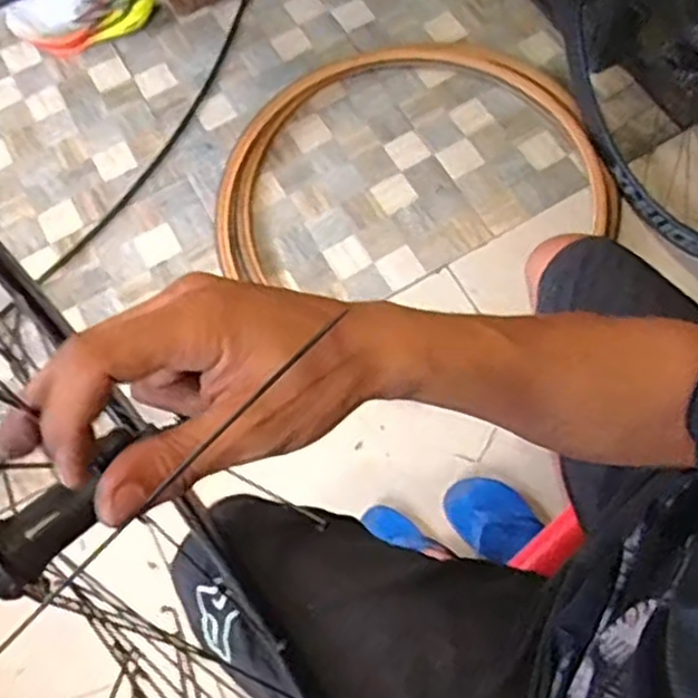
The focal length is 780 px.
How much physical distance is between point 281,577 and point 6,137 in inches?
46.07

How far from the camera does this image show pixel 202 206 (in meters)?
1.362

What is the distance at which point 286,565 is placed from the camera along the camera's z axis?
2.089 feet

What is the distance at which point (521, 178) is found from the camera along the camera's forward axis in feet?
4.274

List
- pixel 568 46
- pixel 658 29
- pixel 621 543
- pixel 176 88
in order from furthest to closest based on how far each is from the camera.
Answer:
pixel 176 88 > pixel 568 46 > pixel 658 29 > pixel 621 543

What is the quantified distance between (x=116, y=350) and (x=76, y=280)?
1151 millimetres

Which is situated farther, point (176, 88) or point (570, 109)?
point (176, 88)

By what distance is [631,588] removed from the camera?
0.552m

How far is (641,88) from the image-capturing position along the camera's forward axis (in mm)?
1288

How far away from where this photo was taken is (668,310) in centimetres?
76.5

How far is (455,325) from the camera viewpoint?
14.24 inches

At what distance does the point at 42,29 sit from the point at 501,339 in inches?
55.15

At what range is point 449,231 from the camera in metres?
1.297

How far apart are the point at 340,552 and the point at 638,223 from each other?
0.821 metres

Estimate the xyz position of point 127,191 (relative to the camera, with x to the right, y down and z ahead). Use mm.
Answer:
(-387, -280, 1401)

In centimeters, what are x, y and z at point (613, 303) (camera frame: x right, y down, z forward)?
(27.3, -4.7, 78.3)

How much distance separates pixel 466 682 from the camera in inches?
23.20

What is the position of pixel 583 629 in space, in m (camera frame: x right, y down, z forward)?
(0.165, 0.196, 0.548)

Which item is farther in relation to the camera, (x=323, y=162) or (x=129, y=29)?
(x=129, y=29)

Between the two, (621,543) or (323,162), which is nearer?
(621,543)

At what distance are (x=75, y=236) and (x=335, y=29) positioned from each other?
620 mm

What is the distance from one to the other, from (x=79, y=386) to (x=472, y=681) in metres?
0.431

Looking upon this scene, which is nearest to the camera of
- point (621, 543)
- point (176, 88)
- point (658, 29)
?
point (621, 543)
